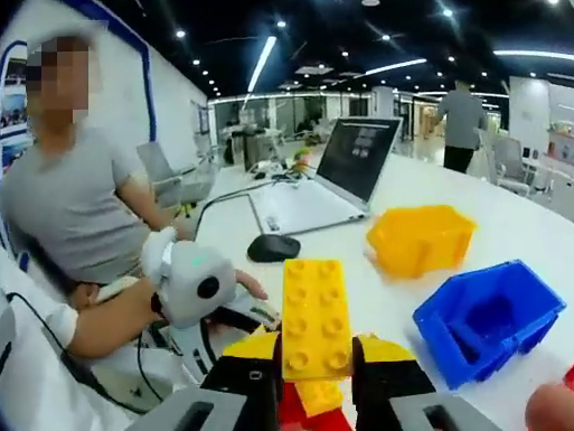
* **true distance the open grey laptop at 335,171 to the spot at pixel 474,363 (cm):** 63
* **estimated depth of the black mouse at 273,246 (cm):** 42
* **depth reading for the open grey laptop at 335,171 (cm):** 70
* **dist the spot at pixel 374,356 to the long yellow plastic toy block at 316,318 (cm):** 4
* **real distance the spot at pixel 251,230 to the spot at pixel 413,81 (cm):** 609
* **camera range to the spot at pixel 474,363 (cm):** 13
